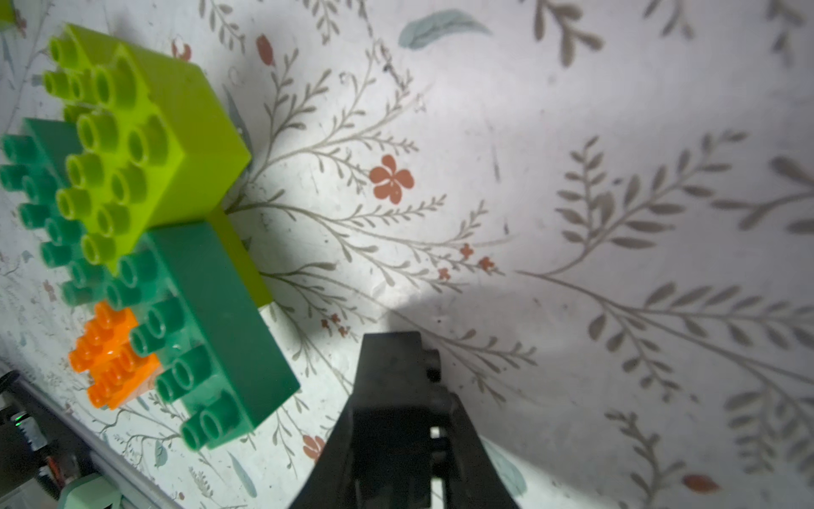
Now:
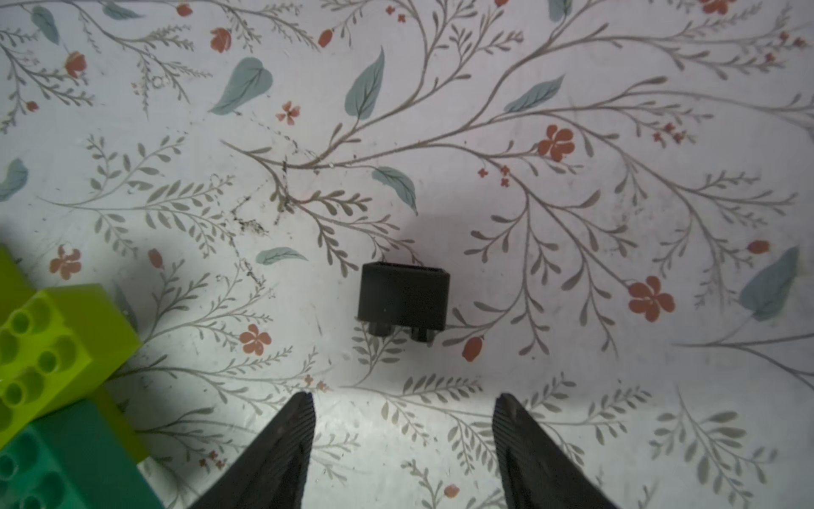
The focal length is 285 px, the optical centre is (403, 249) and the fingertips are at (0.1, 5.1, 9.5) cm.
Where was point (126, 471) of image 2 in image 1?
[247, 309]
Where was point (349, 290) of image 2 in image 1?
[571, 96]
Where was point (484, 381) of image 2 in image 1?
out of view
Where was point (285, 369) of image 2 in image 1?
[431, 230]
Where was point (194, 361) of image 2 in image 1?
[314, 202]
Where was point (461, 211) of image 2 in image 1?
out of view
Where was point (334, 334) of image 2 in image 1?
[523, 181]
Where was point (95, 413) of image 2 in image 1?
[213, 238]
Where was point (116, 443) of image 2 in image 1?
[236, 277]
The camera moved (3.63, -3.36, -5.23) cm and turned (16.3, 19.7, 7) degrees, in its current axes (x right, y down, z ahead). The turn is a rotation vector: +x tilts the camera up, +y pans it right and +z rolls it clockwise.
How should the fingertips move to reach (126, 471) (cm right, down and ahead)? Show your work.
In image 1: (247, 309)
Lens distortion: small
With the camera's turn undone = (247, 309) rotated by (-16.3, -19.7, -7) degrees = (60, 480)
Disparity in x = 60 - 126 = -66 px
Pixels from centre = 60 - 403 = -343 px
Depth = (focal length * move right - pixels from centre * move ahead) / disparity = (285 * 3.63 - (-343) * (-5.23)) / (-66) = (1034.55 - 1793.89) / (-66) = -759.34 / (-66) = 11.5 cm
Right of the camera ≈ -11.2 cm
Down from the camera ≈ 8.4 cm
From the fingertips = (right, down, depth) - fingertips = (-11.2, 8.4, 11.5) - (0.1, 5.1, 9.5) = (-11.3, 3.3, 2.0) cm
Would the fingertips close on that exact spot? no
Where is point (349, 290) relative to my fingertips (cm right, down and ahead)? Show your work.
In image 1: (571, 96)
Lens distortion: small
With the camera's turn undone = (571, 96) rotated by (-16.3, -19.7, -7) degrees = (437, 190)
Disparity in y = 190 - 290 = -100 px
Pixels from centre = 190 - 249 = -59 px
Depth = (focal length * move down - pixels from centre * move ahead) / disparity = (285 * (-3.36) - (-59) * (-5.23)) / (-100) = (-957.6 - 308.57) / (-100) = -1266.17 / (-100) = 12.7 cm
Right of the camera = (x - centre x) * depth / focal length = (349 - 403) * 12.7 / 285 = -2.4 cm
Down from the camera = (y - centre y) * depth / focal length = (290 - 249) * 12.7 / 285 = 1.8 cm
From the fingertips = (right, down, depth) - fingertips = (-2.4, 1.8, 12.7) - (0.1, 5.1, 9.5) = (-2.5, -3.3, 3.2) cm
Would the fingertips close on that exact spot? no
